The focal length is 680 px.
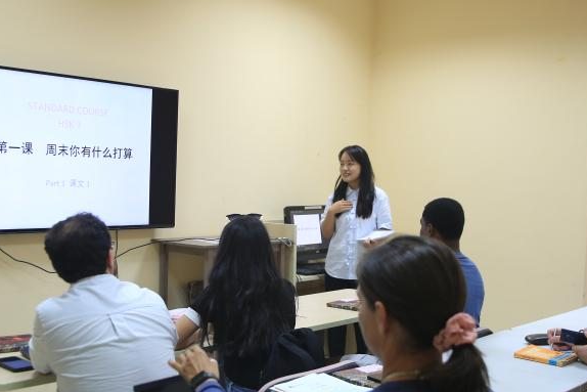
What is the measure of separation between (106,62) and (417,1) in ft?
9.00

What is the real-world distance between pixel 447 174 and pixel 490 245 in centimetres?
66

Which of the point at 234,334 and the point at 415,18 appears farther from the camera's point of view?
the point at 415,18

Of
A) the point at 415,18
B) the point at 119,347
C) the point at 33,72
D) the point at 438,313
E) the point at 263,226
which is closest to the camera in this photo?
the point at 438,313

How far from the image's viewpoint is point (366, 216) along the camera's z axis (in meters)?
4.45

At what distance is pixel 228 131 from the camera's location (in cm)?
463

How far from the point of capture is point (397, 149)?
5.70 m

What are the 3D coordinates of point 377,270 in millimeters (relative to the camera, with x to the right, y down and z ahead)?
(147, 130, 1171)

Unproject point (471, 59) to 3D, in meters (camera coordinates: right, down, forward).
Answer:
(1.37, -1.04, 5.25)

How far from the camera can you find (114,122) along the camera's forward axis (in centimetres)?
391

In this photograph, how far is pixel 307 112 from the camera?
5.22m

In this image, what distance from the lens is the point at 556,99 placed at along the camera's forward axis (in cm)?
484

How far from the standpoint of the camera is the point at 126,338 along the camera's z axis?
2029 mm

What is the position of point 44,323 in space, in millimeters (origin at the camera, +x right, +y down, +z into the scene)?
(-742, 382, 2027)

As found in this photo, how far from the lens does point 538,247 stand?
16.1 ft

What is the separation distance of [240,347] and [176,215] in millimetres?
2077

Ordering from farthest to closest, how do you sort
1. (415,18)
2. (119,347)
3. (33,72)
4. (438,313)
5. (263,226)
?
(415,18) → (33,72) → (263,226) → (119,347) → (438,313)

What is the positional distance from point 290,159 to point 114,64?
157 centimetres

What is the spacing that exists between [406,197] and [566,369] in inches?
131

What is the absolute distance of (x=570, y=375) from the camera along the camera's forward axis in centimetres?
231

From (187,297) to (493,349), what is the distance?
2.22 m

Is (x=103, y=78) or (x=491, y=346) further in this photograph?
(x=103, y=78)

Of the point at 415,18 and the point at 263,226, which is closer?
the point at 263,226
